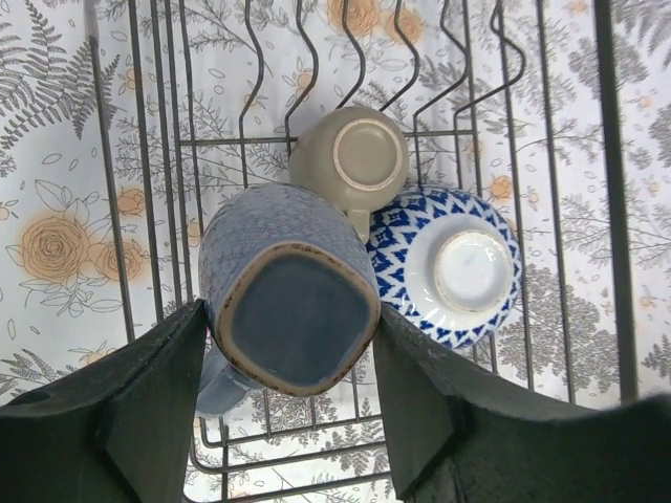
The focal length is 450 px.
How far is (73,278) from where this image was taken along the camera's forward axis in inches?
10.87

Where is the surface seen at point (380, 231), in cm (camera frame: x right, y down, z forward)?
(2.7, -1.2, 28.1)

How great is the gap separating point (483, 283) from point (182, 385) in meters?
0.203

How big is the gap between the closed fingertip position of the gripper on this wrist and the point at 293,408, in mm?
191

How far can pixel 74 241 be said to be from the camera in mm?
276

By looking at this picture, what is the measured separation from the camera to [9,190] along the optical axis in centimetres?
26.6

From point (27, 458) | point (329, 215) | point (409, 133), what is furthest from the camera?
point (409, 133)

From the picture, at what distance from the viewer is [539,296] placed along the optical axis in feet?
1.221

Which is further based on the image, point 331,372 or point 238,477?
point 238,477

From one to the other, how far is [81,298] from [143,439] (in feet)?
0.775

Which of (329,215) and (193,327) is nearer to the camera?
(193,327)

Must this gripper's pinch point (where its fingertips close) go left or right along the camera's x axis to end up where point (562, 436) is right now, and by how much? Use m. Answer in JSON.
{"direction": "right", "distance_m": 0.039}

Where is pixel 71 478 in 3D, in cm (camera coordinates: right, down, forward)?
(-3.5, 3.0, 5.6)

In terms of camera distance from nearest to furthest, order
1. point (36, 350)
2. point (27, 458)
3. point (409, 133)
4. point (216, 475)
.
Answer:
point (27, 458) < point (36, 350) < point (216, 475) < point (409, 133)

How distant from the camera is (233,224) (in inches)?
5.68

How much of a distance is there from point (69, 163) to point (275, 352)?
231 mm

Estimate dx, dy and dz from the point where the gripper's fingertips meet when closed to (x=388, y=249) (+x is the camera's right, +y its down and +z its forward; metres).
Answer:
(0.046, -0.021, 0.124)

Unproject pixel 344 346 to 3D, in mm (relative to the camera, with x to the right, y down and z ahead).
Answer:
(2, 27, 129)

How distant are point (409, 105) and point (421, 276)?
0.478 ft

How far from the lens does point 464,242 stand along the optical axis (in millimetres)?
264

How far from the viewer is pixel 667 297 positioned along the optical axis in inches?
16.04

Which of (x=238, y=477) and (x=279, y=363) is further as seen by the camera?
(x=238, y=477)

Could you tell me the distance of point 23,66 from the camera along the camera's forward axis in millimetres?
269

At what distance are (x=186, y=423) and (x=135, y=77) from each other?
256 millimetres

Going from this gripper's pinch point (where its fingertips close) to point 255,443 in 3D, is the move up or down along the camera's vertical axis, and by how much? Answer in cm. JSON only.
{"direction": "down", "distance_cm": 11.4}

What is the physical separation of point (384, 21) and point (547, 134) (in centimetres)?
15.8

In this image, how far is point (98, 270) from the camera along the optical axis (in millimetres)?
280
